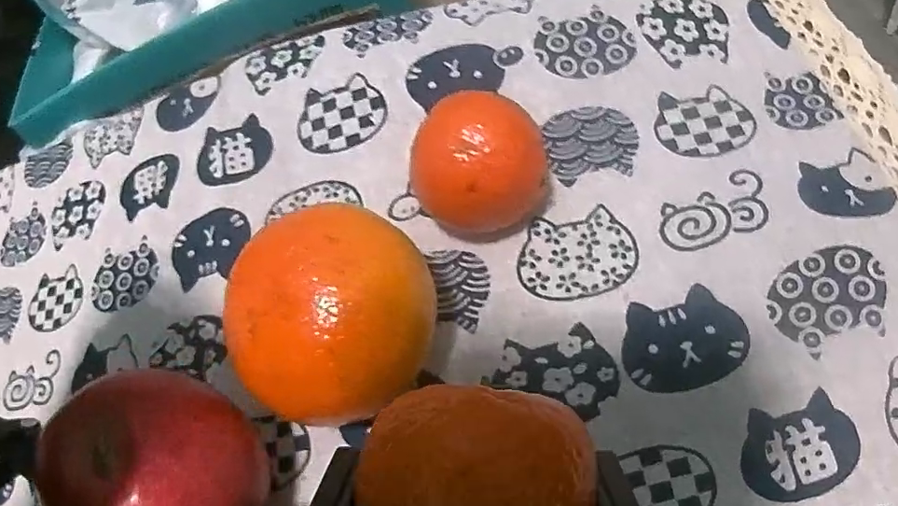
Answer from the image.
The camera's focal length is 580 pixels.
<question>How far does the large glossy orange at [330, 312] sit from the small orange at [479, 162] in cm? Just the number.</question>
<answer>6.7</answer>
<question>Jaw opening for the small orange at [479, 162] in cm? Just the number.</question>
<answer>4.6</answer>
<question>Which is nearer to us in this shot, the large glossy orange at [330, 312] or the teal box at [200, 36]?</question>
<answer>large glossy orange</answer>
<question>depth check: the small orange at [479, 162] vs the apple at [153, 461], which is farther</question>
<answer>small orange</answer>
